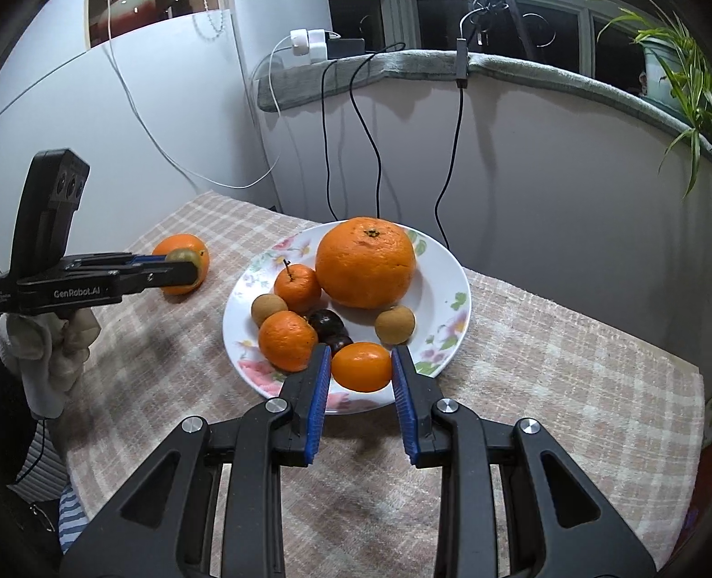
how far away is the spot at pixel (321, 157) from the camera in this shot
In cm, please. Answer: 48 centimetres
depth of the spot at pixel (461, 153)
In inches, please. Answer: 13 inches
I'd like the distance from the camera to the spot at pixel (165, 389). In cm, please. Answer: 18 centimetres
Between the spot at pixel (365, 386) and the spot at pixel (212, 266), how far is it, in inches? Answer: 10 inches
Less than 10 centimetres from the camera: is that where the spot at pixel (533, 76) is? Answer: no
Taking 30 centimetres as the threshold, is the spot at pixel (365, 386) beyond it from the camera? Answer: no
